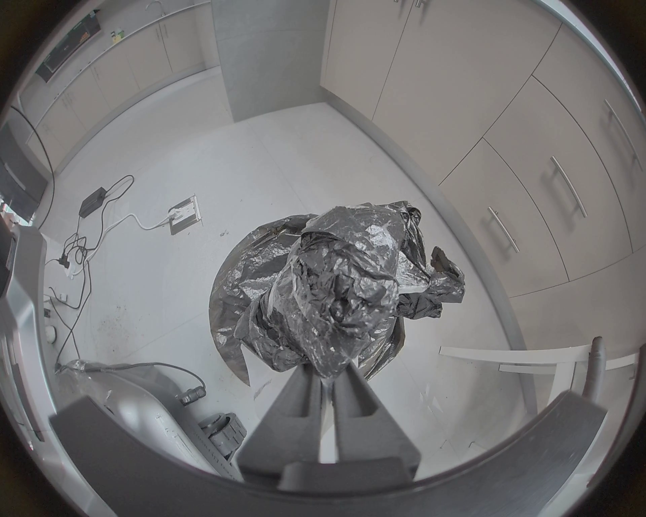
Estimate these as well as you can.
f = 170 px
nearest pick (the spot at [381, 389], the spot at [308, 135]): the spot at [381, 389]
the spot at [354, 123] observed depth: 72.9 cm
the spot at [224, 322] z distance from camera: 17.9 cm
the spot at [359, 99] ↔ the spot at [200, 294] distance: 91.2 cm
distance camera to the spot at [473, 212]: 42.4 cm
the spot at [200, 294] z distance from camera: 42.0 cm
